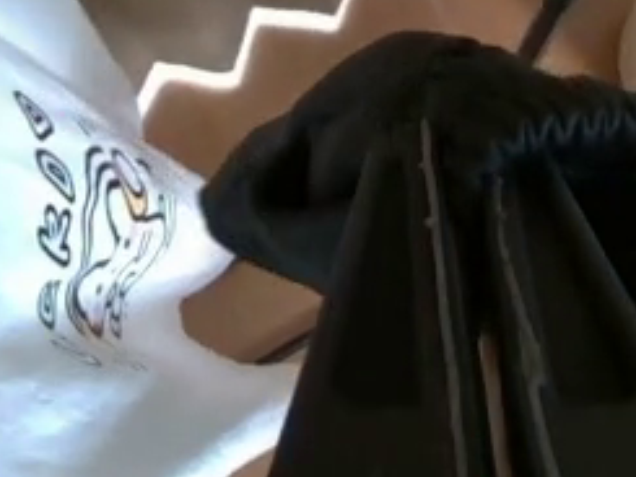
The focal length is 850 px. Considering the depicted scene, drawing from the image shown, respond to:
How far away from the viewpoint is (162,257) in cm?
67.5

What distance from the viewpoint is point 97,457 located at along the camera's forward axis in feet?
1.249

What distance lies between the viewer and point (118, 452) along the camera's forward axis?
39.7 cm

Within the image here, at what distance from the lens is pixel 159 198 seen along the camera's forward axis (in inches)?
25.27

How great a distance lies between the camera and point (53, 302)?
0.471 metres

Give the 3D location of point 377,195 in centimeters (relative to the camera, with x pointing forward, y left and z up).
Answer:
(11.5, -0.8, 0.6)

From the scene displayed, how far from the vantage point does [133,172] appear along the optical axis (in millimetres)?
595

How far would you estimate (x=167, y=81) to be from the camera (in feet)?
4.416

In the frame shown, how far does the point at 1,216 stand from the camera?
1.320 feet

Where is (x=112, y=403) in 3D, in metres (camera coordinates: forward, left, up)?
(0.435, 0.100, -0.081)

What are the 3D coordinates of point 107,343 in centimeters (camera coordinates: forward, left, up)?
(57.8, 13.7, -6.8)

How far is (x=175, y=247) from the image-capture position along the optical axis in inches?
27.39
